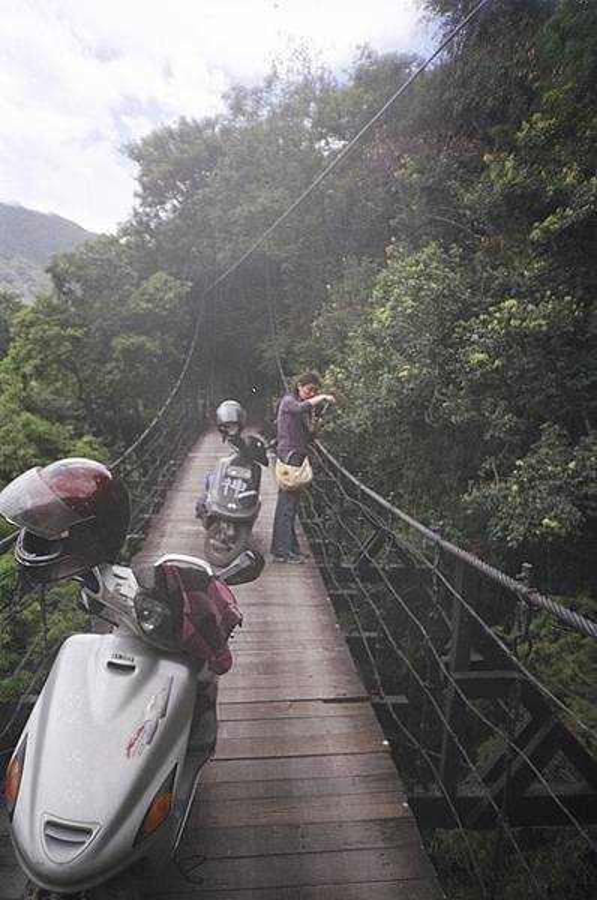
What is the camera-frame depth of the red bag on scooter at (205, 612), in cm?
178.8
